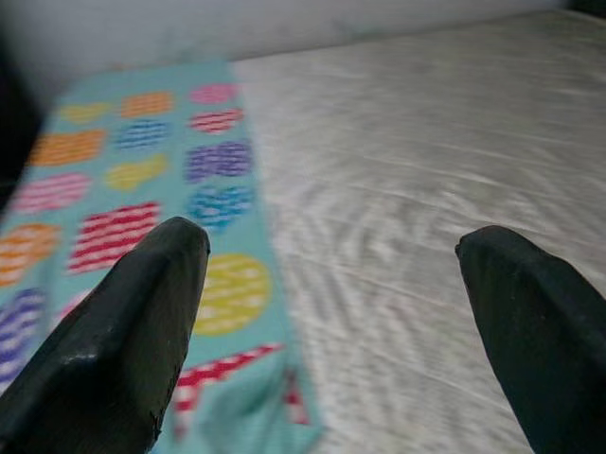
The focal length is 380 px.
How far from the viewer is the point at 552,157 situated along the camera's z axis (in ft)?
2.397

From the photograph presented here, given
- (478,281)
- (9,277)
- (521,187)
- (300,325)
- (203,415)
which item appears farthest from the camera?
(521,187)

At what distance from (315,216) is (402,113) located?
15.90 inches

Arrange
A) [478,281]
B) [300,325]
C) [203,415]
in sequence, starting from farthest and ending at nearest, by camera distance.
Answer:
[300,325]
[203,415]
[478,281]

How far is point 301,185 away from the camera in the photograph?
709 mm

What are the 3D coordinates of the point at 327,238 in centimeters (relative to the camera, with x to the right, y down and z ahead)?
(3.5, 2.5, 60.5)

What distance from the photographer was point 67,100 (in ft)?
3.362

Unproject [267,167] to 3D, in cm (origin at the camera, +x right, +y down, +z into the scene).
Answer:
(-7.6, -11.1, 75.9)

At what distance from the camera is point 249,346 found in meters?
0.465

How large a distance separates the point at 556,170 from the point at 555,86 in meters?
0.391

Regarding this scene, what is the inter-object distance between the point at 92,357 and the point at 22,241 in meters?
0.712

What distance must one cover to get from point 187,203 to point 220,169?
0.365 ft

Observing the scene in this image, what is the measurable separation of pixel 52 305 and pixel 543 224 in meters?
0.737

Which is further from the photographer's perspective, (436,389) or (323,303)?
(323,303)

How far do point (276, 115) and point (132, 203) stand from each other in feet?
1.338

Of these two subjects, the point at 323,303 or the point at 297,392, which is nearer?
the point at 297,392

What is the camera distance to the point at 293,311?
50.8cm

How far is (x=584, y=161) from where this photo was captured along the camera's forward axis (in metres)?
0.715

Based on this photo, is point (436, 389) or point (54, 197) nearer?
point (436, 389)

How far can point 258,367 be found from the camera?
0.400 meters

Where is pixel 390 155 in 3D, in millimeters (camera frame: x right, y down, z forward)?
(171, -136, 764)

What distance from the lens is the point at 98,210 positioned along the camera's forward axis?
67.7 centimetres

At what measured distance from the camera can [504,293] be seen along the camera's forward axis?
82 mm
